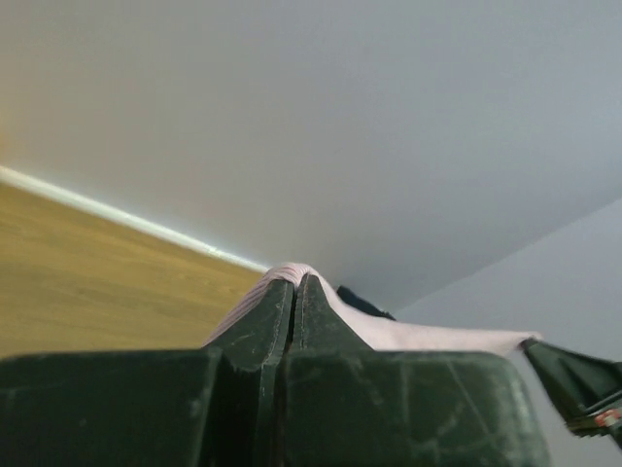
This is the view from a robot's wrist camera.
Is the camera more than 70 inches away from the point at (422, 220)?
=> No
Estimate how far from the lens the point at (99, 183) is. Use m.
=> 0.576 meters
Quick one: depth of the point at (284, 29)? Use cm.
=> 42.1 centimeters
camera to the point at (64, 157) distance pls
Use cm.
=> 53.0 centimeters
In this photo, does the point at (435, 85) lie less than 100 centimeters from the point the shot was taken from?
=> Yes
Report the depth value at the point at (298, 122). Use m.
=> 0.522 meters
